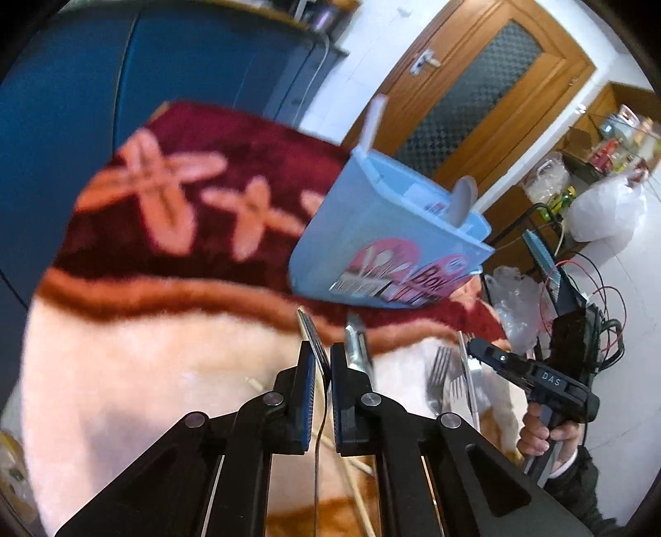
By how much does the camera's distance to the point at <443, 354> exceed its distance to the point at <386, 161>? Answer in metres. The point at <443, 354> sits 0.066 meters further back.
